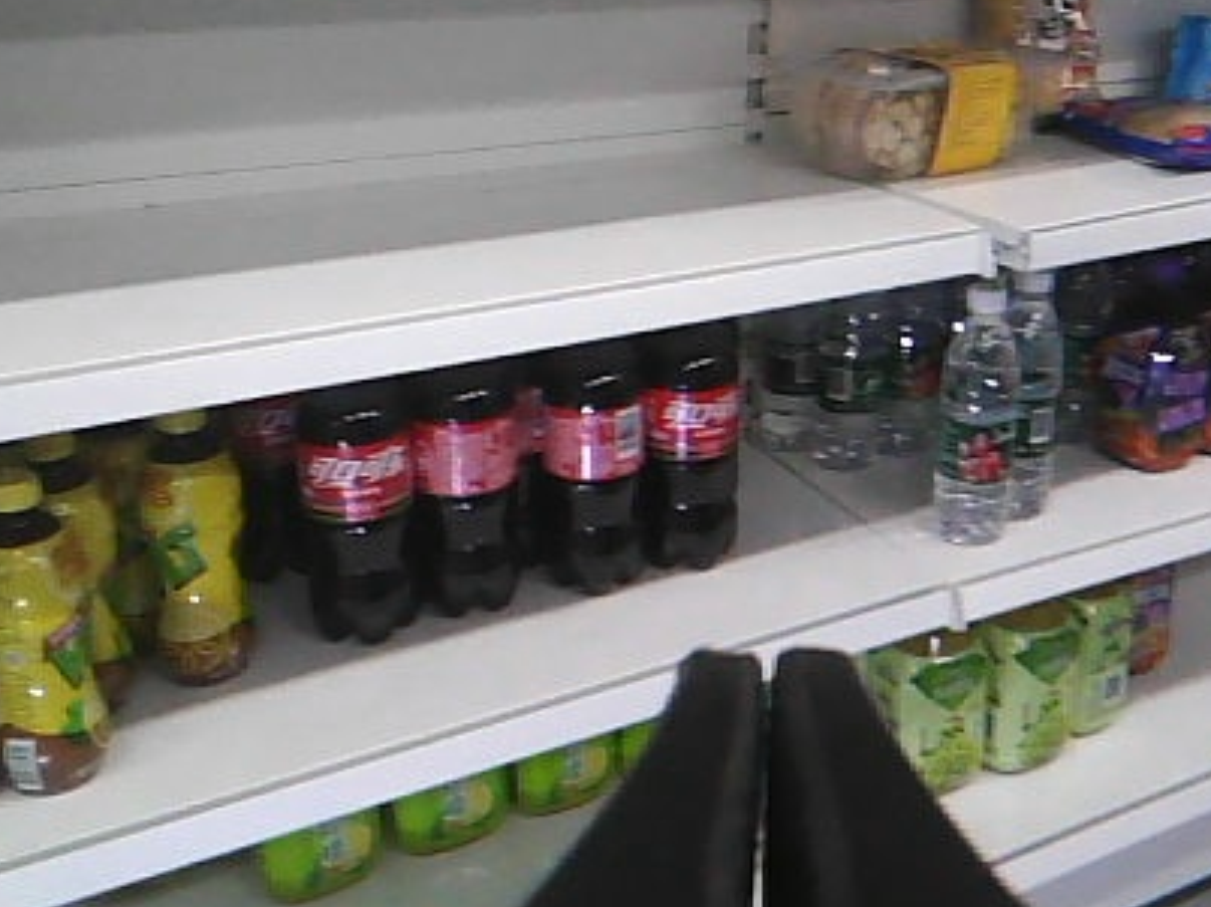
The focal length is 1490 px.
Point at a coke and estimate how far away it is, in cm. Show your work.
Pixel: (353, 432)
Opposite edges: (308, 518), (407, 508)
Apparent span = sqrt((407 - 308)**2 + (518 - 508)**2) = 100 px
Actual span ~ 6.7 cm
Distance = focal length * actual span / apparent span = 1490 * 6.7 / 100 = 99.8 cm
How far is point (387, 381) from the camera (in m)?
1.052
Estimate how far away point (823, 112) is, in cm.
122.8
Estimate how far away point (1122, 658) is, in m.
1.423
